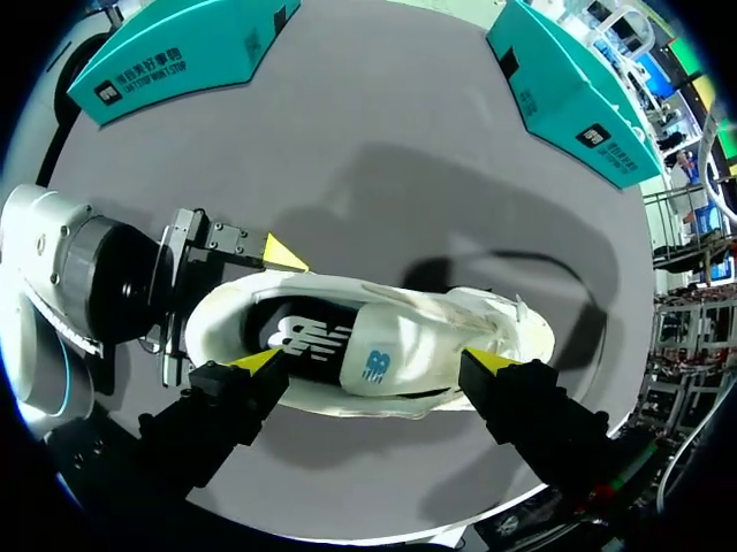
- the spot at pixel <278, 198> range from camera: 21.1 cm.
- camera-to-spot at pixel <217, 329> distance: 9.8 cm.
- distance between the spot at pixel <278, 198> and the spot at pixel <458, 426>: 30.0 cm.
